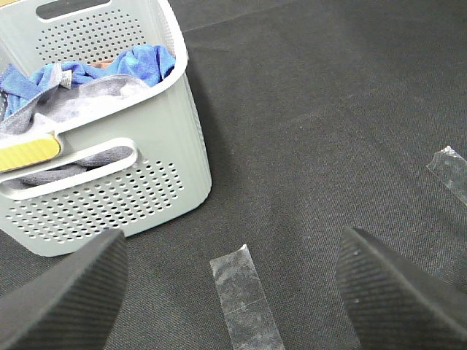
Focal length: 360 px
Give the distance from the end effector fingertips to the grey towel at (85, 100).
41.2 cm
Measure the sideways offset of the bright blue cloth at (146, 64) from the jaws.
11.6 cm left
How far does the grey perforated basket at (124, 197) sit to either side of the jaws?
10.8 cm left
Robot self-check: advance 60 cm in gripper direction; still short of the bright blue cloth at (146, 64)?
No
